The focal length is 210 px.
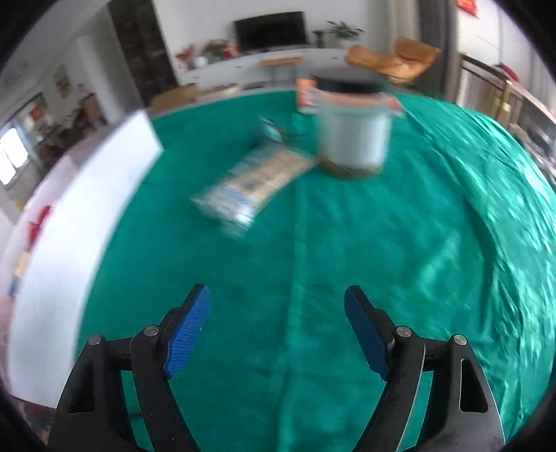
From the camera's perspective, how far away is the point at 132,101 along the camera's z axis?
2571 mm

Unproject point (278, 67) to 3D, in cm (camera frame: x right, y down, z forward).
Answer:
(4.3, -191.9, 199.5)

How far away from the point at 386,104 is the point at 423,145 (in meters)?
0.15

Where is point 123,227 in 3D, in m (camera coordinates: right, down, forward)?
(-0.211, -0.004, 0.246)

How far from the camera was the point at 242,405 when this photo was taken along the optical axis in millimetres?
114

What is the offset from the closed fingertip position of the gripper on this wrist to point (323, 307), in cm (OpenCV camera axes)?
(3.4, 2.1, 2.0)

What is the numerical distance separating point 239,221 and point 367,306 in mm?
140

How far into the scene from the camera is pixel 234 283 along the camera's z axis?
17.6cm

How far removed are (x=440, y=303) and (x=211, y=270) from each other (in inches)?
7.93

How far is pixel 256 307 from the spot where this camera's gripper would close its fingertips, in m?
0.04

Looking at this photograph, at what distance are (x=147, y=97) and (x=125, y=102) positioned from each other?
755mm

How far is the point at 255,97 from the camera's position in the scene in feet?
1.42

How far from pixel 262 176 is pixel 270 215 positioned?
41 millimetres

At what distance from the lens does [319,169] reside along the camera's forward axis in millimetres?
245

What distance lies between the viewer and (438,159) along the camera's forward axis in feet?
0.74

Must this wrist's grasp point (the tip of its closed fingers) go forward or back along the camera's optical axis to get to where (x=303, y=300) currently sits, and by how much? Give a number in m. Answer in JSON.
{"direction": "forward", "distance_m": 0.026}

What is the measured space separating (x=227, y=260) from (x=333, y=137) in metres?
0.15

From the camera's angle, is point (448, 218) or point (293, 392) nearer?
point (293, 392)

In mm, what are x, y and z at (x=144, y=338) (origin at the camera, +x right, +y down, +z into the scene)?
(-50, 41, 63)

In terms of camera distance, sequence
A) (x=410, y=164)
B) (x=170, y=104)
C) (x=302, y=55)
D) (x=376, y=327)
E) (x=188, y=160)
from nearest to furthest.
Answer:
(x=376, y=327) → (x=410, y=164) → (x=188, y=160) → (x=302, y=55) → (x=170, y=104)

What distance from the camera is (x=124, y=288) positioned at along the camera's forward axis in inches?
7.37

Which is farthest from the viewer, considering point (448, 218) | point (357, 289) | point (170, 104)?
point (170, 104)

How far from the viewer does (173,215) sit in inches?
9.44

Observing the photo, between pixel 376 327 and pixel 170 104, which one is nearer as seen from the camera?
pixel 376 327

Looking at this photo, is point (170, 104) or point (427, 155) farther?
point (170, 104)

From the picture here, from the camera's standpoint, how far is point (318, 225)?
196 millimetres

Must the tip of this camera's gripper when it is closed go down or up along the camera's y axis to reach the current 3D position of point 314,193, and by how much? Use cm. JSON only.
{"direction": "up", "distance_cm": 7.5}
